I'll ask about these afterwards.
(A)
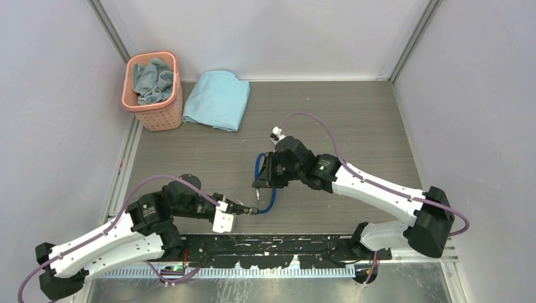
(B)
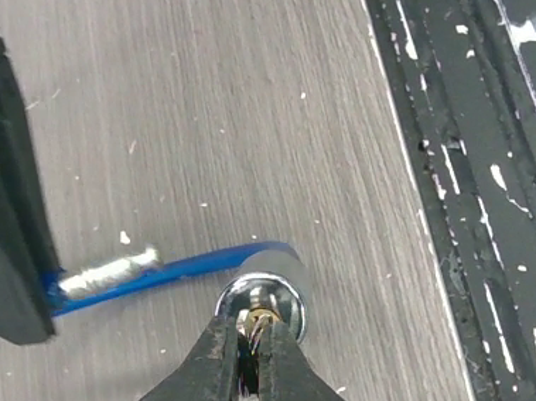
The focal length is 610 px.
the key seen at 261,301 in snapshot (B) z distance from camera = 151 millimeters
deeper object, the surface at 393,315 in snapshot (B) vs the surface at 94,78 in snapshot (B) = The surface at 94,78 in snapshot (B)
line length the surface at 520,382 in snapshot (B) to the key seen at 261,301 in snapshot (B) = 190 millimeters
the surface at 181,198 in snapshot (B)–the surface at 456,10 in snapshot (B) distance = 196 millimeters
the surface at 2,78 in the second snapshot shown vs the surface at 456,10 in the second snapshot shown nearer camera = The surface at 2,78 in the second snapshot shown
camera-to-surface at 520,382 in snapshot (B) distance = 284 millimeters
